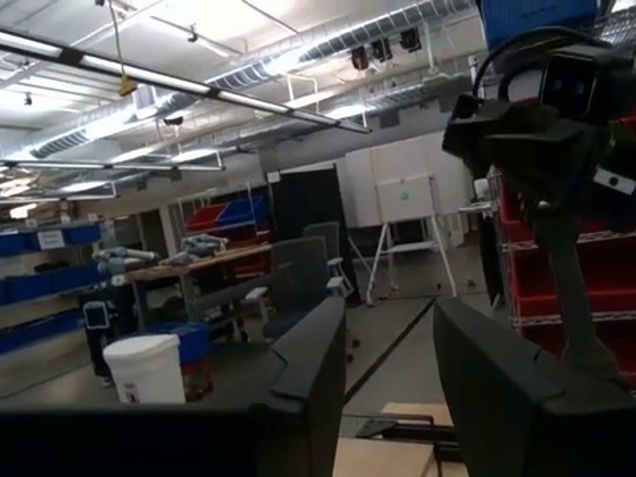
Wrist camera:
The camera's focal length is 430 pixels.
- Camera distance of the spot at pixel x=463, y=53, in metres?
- Around 4.50 m.
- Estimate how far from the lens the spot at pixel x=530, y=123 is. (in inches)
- That's 13 in.
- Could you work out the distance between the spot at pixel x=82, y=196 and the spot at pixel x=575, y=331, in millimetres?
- Looks like 6516 mm.
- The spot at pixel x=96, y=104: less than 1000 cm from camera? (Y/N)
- Y
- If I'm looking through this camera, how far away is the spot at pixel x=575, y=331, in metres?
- About 0.58 m from the camera.
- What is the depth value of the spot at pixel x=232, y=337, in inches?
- Around 164 in.
